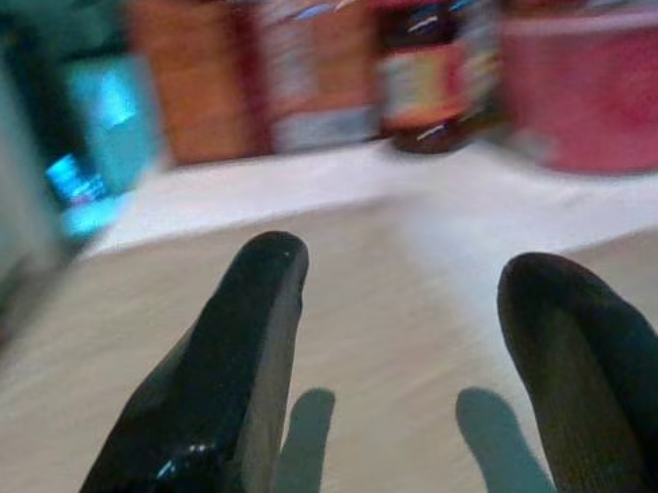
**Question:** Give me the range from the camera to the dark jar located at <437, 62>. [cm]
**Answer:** 33.8

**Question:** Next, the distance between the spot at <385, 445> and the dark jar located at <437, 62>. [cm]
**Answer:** 26.0

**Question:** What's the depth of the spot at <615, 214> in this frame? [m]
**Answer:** 0.249

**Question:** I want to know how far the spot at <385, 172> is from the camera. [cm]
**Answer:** 35.1

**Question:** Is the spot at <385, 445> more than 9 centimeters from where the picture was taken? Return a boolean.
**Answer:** true

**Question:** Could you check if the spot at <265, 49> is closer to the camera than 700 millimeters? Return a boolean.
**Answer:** true

